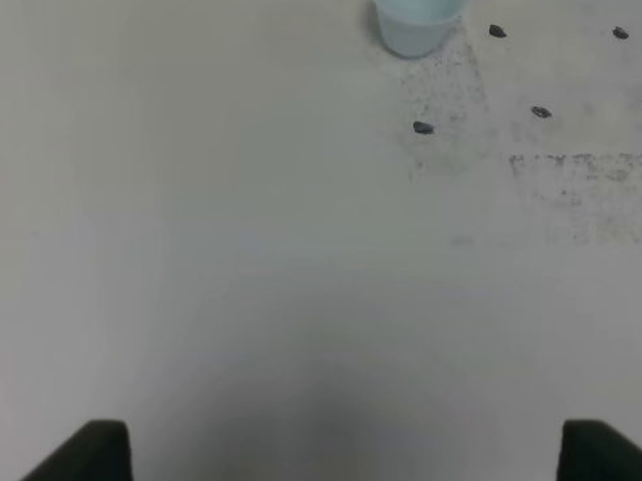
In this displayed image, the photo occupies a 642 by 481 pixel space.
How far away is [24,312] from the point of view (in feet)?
1.20

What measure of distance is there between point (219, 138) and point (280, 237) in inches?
2.85

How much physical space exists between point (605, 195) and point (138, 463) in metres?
0.27

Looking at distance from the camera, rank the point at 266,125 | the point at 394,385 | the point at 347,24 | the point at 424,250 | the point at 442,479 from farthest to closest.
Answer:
the point at 347,24 > the point at 266,125 > the point at 424,250 > the point at 394,385 > the point at 442,479

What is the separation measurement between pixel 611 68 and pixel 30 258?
348 mm

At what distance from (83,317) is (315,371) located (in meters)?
0.11

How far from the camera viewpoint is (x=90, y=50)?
46.4 cm

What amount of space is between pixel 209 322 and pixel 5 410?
9.2cm

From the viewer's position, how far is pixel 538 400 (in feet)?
1.18

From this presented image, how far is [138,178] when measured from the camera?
41.4cm

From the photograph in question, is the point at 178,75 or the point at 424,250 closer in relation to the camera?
the point at 424,250

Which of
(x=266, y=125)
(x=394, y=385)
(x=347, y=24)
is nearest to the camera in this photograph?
(x=394, y=385)

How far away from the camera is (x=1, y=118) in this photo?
16.90 inches

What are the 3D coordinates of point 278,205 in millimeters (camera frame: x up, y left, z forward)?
(18, 22, 411)

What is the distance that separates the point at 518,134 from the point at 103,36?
9.71 inches

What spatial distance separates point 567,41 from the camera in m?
0.50

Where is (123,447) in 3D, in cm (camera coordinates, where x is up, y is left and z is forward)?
(-3.0, 2.8, 11.5)

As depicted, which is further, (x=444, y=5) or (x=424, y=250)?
(x=444, y=5)

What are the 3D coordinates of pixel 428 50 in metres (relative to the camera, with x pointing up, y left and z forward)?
(0.112, -0.063, 0.473)

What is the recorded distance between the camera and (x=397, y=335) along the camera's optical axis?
372 mm

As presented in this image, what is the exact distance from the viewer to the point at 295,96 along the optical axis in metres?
0.46

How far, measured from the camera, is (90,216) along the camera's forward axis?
398 millimetres

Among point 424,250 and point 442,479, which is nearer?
point 442,479
